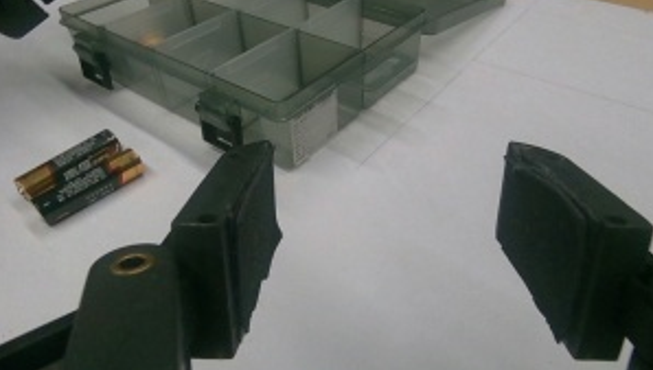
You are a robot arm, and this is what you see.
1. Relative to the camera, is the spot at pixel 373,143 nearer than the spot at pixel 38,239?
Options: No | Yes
No
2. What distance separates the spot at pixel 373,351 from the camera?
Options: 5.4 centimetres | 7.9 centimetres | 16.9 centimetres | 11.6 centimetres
16.9 centimetres
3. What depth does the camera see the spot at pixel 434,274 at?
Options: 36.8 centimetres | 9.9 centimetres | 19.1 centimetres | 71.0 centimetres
19.1 centimetres
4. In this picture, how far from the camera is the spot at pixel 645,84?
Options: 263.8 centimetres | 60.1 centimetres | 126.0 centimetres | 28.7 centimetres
28.7 centimetres
